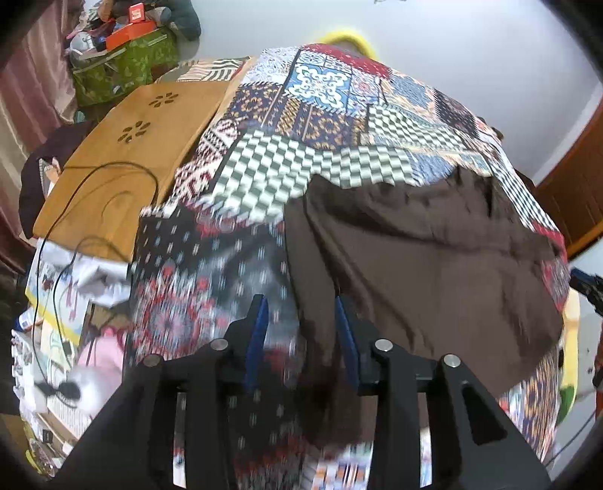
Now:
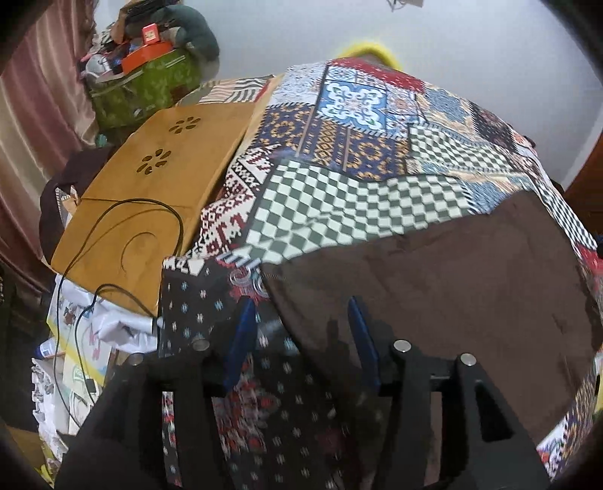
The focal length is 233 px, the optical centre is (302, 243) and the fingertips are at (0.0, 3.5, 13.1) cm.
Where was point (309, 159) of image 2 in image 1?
[272, 130]
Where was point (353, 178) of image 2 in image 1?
[310, 147]
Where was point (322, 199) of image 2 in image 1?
[280, 162]
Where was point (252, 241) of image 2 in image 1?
[217, 191]
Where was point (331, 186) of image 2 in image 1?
[289, 152]
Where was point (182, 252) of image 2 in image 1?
[156, 207]
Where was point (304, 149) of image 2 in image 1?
[268, 121]
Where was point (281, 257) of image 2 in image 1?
[240, 201]
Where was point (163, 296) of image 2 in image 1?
[139, 237]
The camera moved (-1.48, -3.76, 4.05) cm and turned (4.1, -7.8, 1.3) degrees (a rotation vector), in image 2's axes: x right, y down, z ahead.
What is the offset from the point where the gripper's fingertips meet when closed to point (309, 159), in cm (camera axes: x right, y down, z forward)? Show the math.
Same point in image 1: (272, 130)
Lens distortion: small
Without the rotation = (272, 130) rotated by (-4.1, 7.8, -1.3) degrees = (302, 151)
Disparity in y = 151 - 159 = -8 px, too small to triangulate
Estimated depth ≈ 31.8 cm
Right of the camera ≈ 1.0 cm
Down from the camera ≈ -12.0 cm
From the fingertips = (right, down, depth) - fingertips = (1.0, -12.0, 31.8) - (0.0, 3.5, 13.1) = (1.0, -15.5, 18.7) cm
Would the fingertips close on that exact spot? no
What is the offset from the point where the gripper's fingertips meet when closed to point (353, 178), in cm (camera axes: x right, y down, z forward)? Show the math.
Same point in image 1: (310, 147)
Lens distortion: too large to triangulate
Estimated depth ≈ 32.5 cm
Right of the camera ≈ 7.4 cm
Down from the camera ≈ -9.4 cm
From the fingertips = (right, down, depth) - fingertips = (7.4, -9.4, 32.5) - (0.0, 3.5, 13.1) = (7.4, -12.9, 19.4) cm
Would the fingertips close on that exact spot? no
